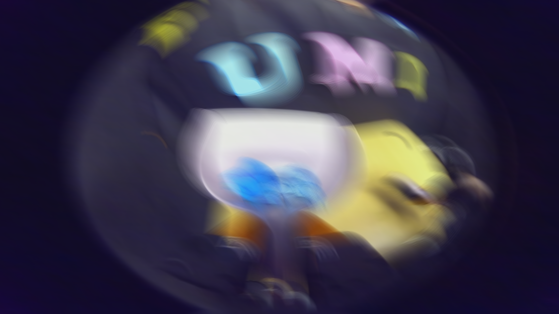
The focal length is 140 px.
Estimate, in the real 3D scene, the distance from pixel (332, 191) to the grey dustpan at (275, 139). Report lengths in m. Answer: 0.098 meters
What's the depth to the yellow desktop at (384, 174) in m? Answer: 0.322 meters
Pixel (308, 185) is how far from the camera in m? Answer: 0.149 meters
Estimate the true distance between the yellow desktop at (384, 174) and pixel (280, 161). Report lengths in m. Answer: 0.347 meters
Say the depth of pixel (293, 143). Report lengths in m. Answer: 0.174 meters
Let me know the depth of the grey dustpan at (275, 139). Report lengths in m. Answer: 0.174 meters
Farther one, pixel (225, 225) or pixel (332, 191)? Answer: pixel (225, 225)
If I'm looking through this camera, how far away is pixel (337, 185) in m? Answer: 0.145 meters
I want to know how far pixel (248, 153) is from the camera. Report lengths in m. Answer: 0.168 meters
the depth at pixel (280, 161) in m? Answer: 0.168 meters
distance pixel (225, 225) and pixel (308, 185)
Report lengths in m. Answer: 0.299 meters
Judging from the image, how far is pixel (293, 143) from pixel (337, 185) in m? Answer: 0.079 meters
